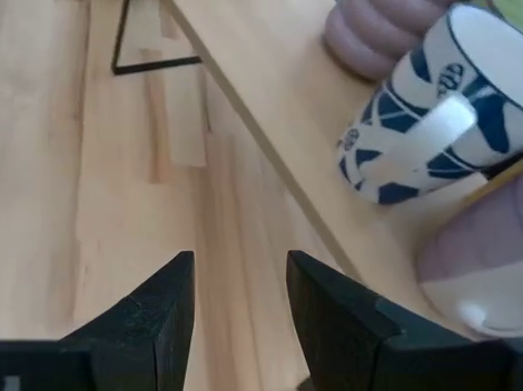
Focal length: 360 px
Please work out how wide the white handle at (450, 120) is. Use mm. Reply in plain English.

The physical width of the white handle at (450, 120) comes out to 18mm.

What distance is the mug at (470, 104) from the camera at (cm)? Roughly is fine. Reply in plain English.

The mug at (470, 104) lies at roughly 17cm from the camera.

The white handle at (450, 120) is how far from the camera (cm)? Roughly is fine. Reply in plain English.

Along the camera's viewing axis, the white handle at (450, 120) is 17cm out.

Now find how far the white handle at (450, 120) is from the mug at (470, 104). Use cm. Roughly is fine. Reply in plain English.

Measured in 3D, the distance from the mug at (470, 104) to the white handle at (450, 120) is 2cm.

